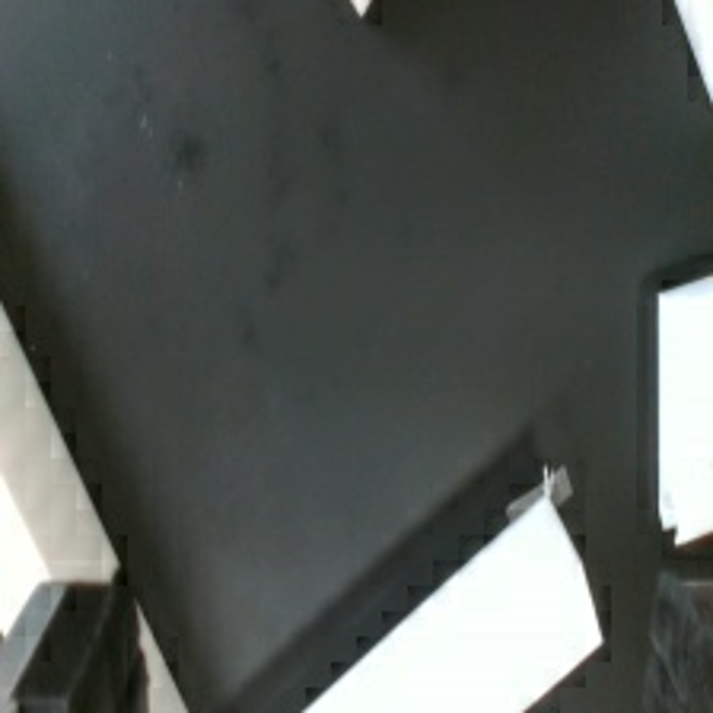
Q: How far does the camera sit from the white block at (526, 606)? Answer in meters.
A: 0.172 meters
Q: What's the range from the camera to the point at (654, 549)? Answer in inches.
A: 8.1 inches
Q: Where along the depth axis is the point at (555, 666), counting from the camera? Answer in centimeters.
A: 17.6 centimeters
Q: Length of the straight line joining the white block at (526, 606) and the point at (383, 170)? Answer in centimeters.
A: 9.7 centimeters
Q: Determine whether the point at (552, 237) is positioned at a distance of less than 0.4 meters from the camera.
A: yes
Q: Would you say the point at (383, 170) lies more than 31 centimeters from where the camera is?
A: no
